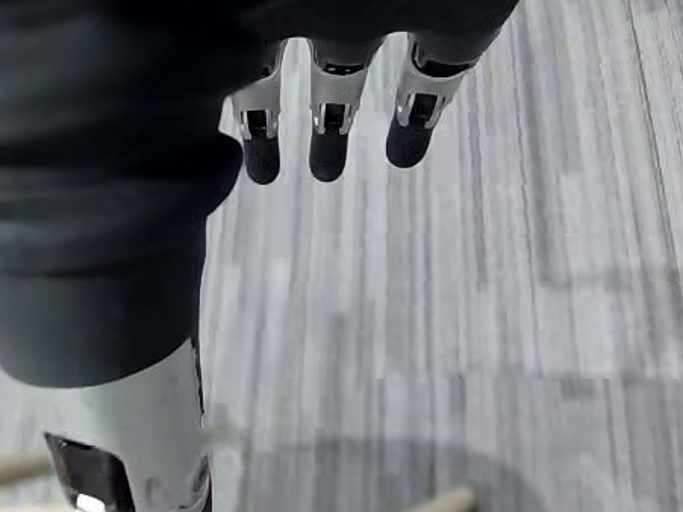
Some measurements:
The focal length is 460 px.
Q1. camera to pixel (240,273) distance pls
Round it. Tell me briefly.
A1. That's 81 cm.

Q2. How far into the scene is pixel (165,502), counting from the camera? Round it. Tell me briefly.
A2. It's 6 cm away.

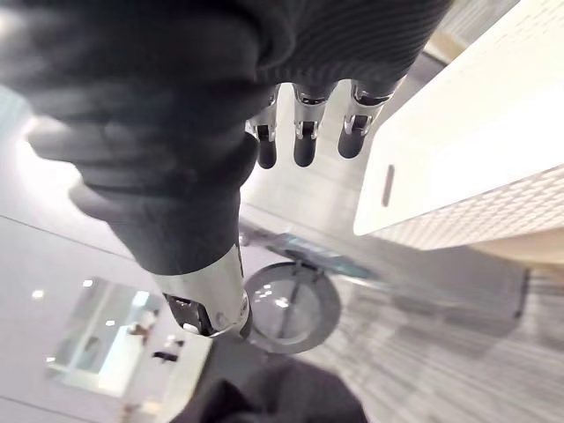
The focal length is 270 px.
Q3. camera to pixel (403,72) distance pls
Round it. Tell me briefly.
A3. That's 9 cm.

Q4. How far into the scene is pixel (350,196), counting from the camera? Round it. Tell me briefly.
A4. It's 63 cm away.

